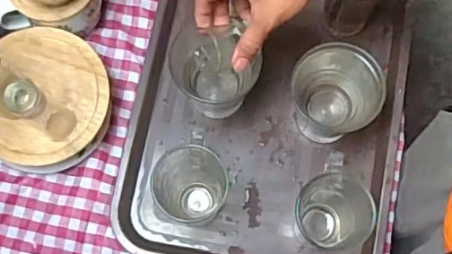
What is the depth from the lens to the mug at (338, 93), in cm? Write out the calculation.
Opposite edges: (331, 42), (331, 142)
Physical span across the line of sight ≈ 11.4 cm
Apparent span = 142 − 42 = 100 px
Focal length ≈ 540 px
Distance = focal length × physical span ÷ apparent span = 540 × 11.4 ÷ 100 = 61.6 cm
